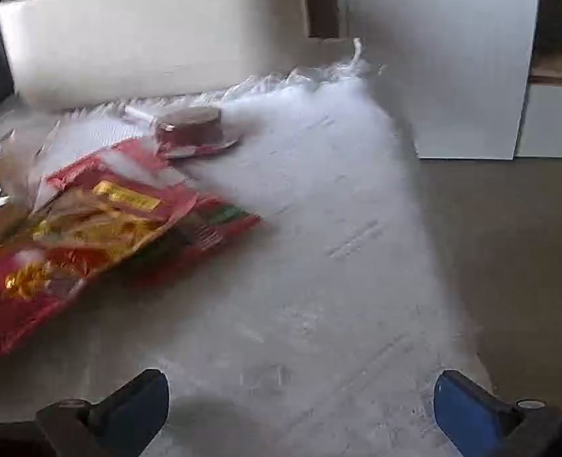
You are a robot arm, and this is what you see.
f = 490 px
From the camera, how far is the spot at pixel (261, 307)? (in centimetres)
18.7
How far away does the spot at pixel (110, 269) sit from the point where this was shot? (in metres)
0.208
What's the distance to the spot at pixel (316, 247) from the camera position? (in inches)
8.4
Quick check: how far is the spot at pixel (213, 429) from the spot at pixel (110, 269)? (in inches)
3.6
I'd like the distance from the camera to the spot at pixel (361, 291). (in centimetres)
19.0
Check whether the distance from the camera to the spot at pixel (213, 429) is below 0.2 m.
yep
